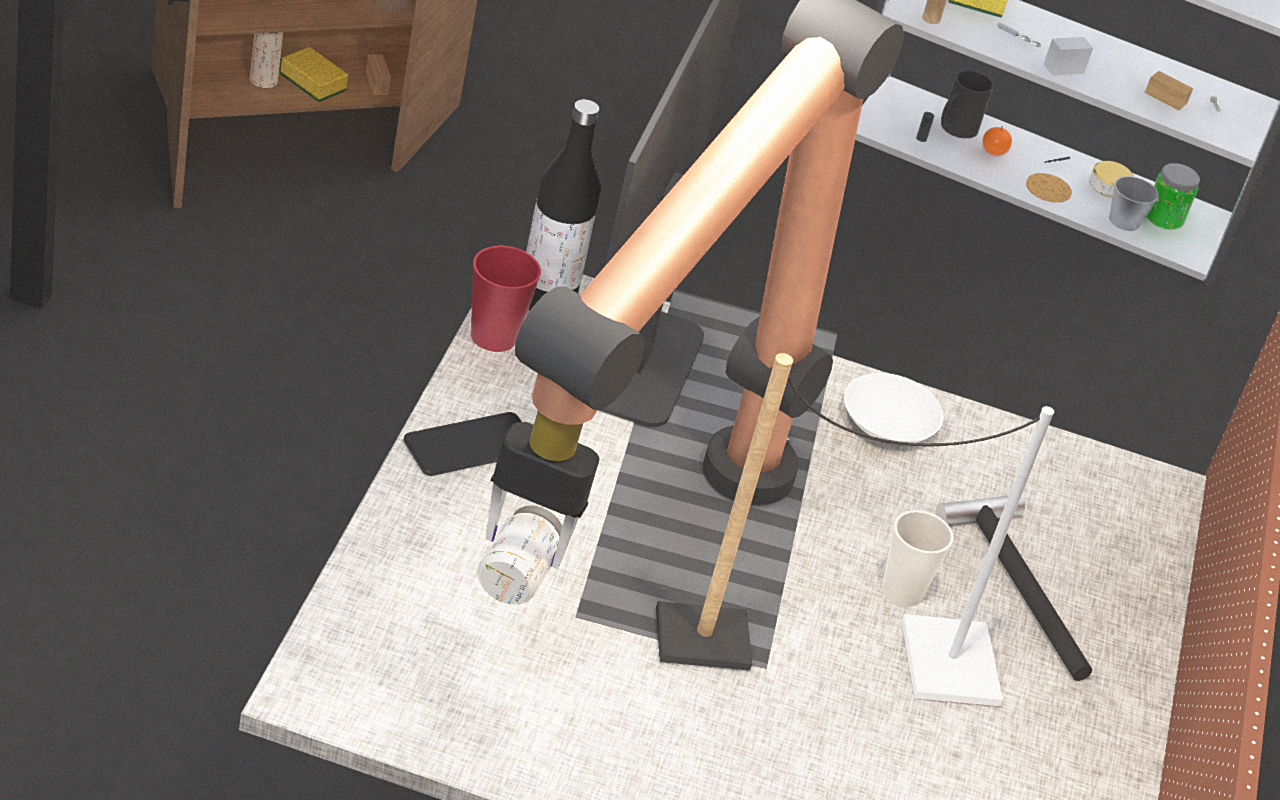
Q: The jar at (520, 555): more than 5 m from the lens or not? (yes/no)
A: no
Q: Compute the depth of the hammer at (1020, 575) in camera coordinates. [metres] Just the number.
A: 2.95
Q: Which is further into the scene, pixel (1048, 55) or the cup at (501, 295)?
A: pixel (1048, 55)
Q: pixel (1020, 194) or pixel (1070, 654) nearer to camera
A: pixel (1070, 654)
Q: In terms of distance to the camera, which is greater: pixel (1276, 713) or the bottle at (566, 207)?
A: pixel (1276, 713)
